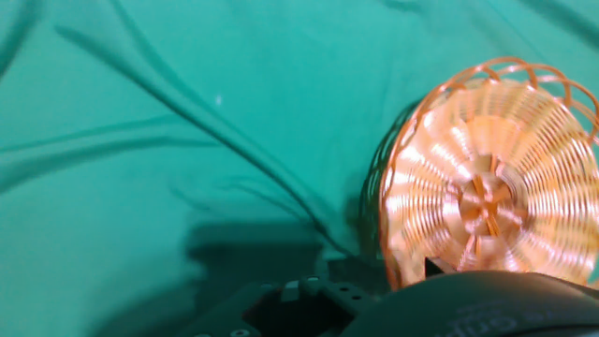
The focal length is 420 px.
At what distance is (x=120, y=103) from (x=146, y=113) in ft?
0.059

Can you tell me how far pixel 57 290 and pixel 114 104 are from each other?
0.424ft

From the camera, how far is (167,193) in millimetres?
297

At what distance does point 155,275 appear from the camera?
295 millimetres

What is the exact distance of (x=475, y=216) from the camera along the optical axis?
0.340 metres

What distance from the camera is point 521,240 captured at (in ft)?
1.132

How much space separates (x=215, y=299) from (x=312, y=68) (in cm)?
18.4

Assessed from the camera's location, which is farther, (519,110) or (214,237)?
(519,110)

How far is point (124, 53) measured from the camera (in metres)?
0.286

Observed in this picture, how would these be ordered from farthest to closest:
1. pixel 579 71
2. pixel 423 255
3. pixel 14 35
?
pixel 579 71
pixel 423 255
pixel 14 35

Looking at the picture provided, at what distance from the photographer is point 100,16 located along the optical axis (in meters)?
0.281

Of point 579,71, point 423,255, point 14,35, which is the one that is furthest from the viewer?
point 579,71

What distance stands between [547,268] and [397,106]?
17.8cm

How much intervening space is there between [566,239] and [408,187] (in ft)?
0.467

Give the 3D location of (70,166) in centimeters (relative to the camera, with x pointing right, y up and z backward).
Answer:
(-15.6, 0.3, -28.3)

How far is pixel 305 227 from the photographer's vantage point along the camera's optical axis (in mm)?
320

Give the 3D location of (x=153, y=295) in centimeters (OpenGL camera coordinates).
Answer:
(-10.6, -8.7, -29.5)

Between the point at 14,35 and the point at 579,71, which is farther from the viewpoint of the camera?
the point at 579,71

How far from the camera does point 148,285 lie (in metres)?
0.294

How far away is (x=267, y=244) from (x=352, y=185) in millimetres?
79

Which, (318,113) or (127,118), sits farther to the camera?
(318,113)

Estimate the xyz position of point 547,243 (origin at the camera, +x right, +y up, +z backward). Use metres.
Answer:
(0.197, -0.060, -0.345)

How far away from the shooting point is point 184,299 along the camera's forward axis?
30.0 centimetres
